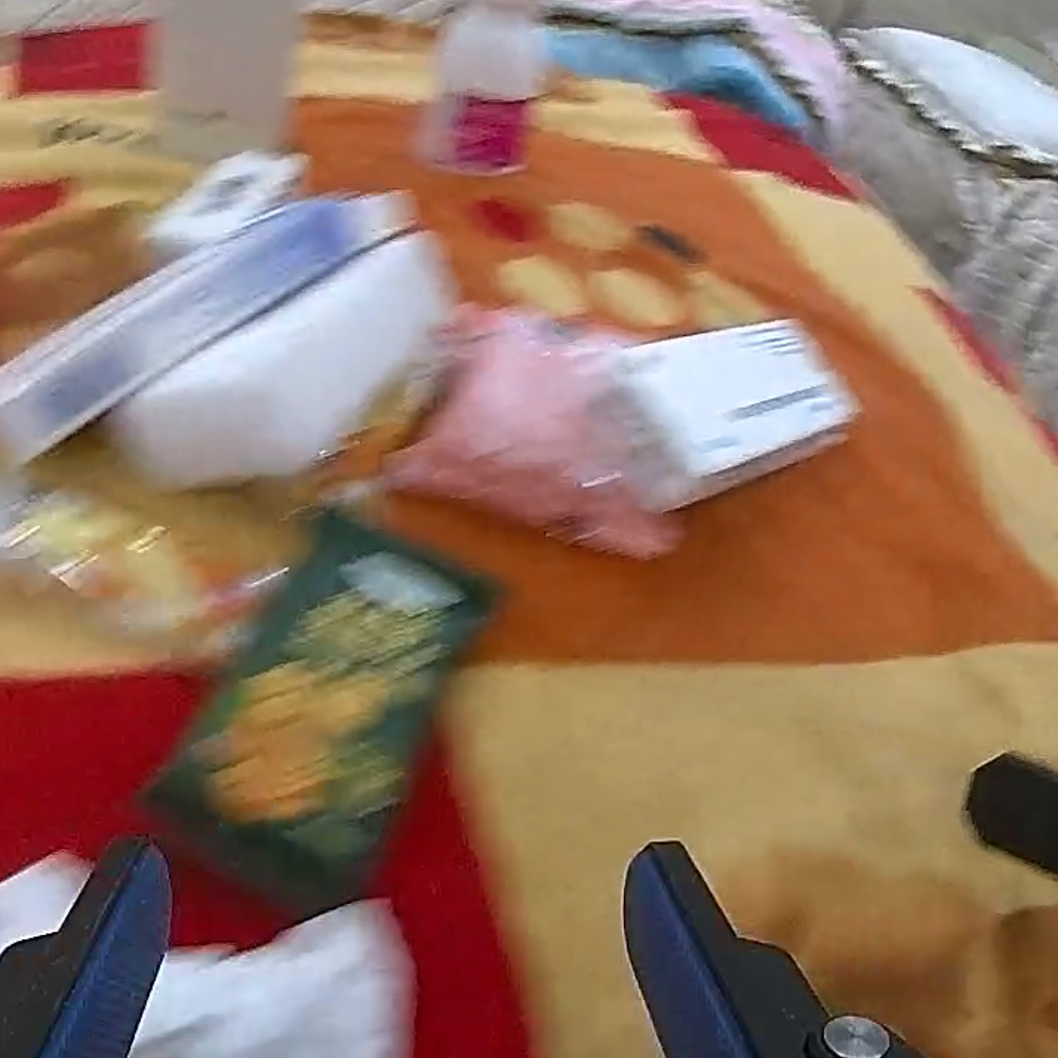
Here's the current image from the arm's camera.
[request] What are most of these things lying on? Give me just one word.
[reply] Blanket
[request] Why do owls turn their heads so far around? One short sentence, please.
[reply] Their eyes are fixed in their sockets, so they turn their heads to look around.
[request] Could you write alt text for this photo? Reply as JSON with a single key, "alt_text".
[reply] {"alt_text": "A blurry view past two dark gripper jaws of assorted packets, boxes and a container scattered on a colourful patterned covering."}
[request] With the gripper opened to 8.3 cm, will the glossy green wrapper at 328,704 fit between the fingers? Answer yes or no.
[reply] Yes.
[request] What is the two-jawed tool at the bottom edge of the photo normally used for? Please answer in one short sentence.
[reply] It is used for gripping and picking up objects.
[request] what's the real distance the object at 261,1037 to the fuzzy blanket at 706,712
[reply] 14.5 cm
